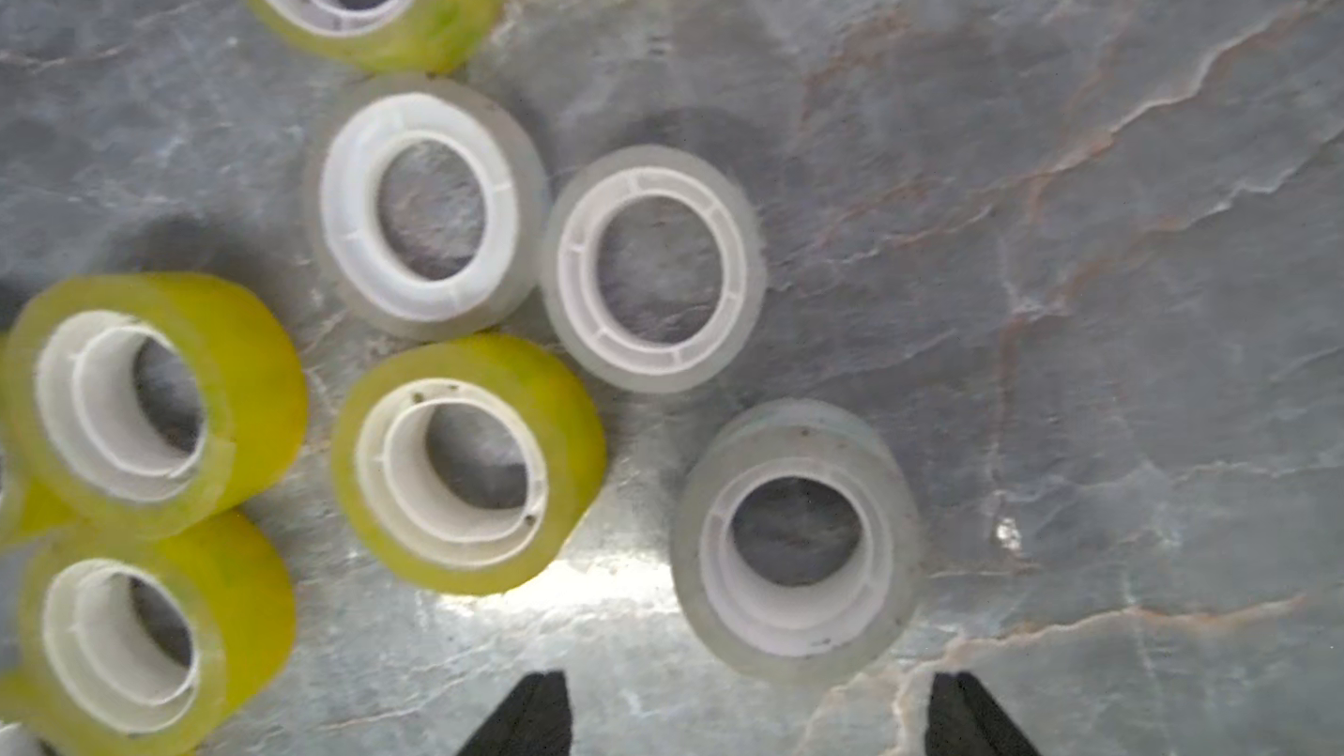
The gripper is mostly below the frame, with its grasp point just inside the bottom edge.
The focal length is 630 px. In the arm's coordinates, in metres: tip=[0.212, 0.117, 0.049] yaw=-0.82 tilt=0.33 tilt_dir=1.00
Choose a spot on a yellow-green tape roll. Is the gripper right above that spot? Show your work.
Yellow-green tape roll: at (458, 548)
Going straight down, the gripper lands at: (754, 621)
Gap right in the image ≈ -0.059 m
Gap up in the image ≈ 0.011 m
Image right, in the arm's axes = (cos(yaw), sin(yaw)) = (cos(-0.82), sin(-0.82)) = (0.682, -0.731)
Image up, in the arm's axes = (-sin(yaw), cos(yaw)) = (0.731, 0.682)
Move = gap right × image right + gap up × image up = -0.059 × (0.682, -0.731) + 0.011 × (0.731, 0.682) = (-0.032, 0.051) m
New position = tip + move = (0.212, 0.117) + (-0.032, 0.051) = (0.180, 0.168) m
Length of the move = √((-0.032)² + 0.051²) = 0.060 m
Lined up (within 0.02 m)? 0.060 ≥ 0.02, so no
